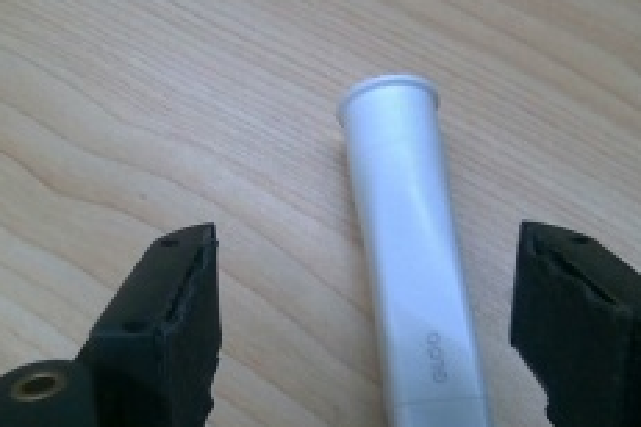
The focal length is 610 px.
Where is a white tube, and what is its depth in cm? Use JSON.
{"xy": [417, 273], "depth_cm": 13.0}
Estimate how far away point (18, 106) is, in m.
0.175
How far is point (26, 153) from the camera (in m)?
0.169
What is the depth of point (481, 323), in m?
0.147
